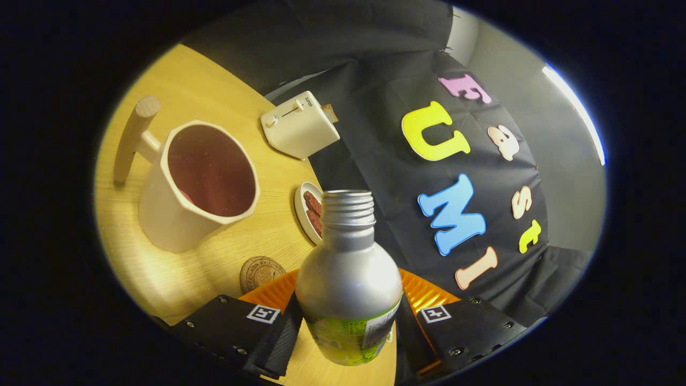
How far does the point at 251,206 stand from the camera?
0.09 meters

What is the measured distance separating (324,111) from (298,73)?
22.22 inches

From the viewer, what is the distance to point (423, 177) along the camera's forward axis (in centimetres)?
63.4

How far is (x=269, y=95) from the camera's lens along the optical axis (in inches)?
27.00

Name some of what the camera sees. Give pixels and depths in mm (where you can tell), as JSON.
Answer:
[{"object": "cup", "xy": [195, 185]}, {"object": "pale wooden peg-shaped handle", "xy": [134, 140]}, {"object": "coaster", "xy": [261, 272], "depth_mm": 156}, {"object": "bottle", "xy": [348, 268], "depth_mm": 80}, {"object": "table", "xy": [187, 80]}, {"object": "boxy cream toaster", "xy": [300, 131], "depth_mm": 358}]

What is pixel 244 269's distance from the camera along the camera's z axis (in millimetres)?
139

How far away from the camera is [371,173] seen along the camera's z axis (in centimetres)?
65.2

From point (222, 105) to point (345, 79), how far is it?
0.65m

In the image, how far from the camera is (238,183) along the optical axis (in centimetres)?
10.6

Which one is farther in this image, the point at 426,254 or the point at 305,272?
the point at 426,254

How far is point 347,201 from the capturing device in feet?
0.27

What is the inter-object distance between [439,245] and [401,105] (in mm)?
700

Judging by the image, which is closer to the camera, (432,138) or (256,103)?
(256,103)

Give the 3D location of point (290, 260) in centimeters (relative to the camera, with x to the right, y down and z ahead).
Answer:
(-8.1, 9.8, 22.5)

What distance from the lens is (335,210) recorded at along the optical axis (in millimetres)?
84

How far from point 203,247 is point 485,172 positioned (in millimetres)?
919

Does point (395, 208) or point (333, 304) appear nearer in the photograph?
point (333, 304)

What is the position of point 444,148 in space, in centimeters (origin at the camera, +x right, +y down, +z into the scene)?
(40.1, -24.5, 61.9)
